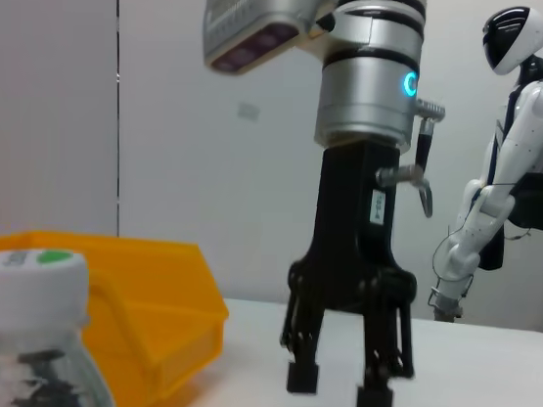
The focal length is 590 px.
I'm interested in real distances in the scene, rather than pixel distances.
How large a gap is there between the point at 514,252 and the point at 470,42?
87.1 cm

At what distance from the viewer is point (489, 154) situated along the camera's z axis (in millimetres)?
2130

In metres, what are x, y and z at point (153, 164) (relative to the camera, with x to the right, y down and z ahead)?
(-0.171, -0.056, 0.855)

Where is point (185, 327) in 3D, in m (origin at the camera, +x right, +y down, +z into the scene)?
(-0.077, 0.112, 0.534)

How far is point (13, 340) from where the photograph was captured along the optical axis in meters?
0.158

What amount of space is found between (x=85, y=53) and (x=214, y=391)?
0.530 m

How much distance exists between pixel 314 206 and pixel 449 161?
1.835 m

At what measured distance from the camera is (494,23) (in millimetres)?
1898

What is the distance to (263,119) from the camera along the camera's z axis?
81.7cm

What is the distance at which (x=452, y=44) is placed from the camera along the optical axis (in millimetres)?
2464

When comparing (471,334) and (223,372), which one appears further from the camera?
(471,334)

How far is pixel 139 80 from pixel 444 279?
1.488 m

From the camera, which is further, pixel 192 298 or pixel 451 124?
pixel 451 124

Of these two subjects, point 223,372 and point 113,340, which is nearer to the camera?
point 113,340

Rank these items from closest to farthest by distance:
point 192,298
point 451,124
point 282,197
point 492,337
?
point 192,298
point 492,337
point 282,197
point 451,124

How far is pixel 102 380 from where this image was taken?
18.5 cm

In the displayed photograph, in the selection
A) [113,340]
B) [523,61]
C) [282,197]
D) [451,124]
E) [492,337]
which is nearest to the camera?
[113,340]

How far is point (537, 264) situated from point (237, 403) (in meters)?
2.249

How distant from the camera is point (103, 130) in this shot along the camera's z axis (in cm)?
84.2

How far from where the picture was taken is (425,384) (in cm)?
55.6

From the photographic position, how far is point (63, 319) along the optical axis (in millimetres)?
162

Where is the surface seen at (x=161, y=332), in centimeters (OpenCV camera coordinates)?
(-10.0, 11.7, 54.0)

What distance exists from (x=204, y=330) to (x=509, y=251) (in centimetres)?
223.4
